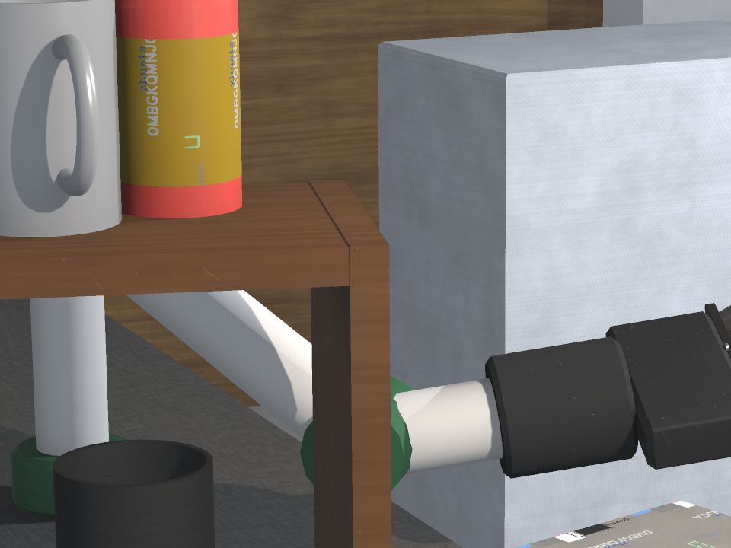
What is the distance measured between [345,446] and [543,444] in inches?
7.48

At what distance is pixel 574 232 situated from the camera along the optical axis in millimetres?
2282

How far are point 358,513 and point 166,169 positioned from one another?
0.602 feet

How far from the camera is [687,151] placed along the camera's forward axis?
231.7 cm

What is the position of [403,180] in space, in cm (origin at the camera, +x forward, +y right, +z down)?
(244.6, 3.8, -9.5)

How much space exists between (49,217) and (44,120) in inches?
1.73

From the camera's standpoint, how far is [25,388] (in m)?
1.709

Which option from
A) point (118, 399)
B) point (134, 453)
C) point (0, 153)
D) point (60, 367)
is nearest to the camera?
point (0, 153)

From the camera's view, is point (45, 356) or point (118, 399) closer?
point (45, 356)

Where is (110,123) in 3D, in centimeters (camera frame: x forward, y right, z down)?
(110.2, -11.6, -6.9)

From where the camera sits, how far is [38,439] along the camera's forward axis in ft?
4.708

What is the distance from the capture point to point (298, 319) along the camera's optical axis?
4.471m

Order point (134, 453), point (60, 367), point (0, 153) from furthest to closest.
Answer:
point (60, 367)
point (134, 453)
point (0, 153)

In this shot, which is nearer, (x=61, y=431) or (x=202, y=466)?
(x=202, y=466)

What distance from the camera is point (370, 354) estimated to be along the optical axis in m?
1.074

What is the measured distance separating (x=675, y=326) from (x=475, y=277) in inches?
38.99

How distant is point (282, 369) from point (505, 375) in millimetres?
120

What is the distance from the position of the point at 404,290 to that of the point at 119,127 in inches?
53.04

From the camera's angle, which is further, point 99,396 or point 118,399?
point 118,399

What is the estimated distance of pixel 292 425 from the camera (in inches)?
50.94

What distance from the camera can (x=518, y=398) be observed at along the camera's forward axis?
126.4cm

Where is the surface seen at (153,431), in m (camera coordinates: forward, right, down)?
(1.600, -0.140, 0.104)

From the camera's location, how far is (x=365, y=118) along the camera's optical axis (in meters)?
4.443
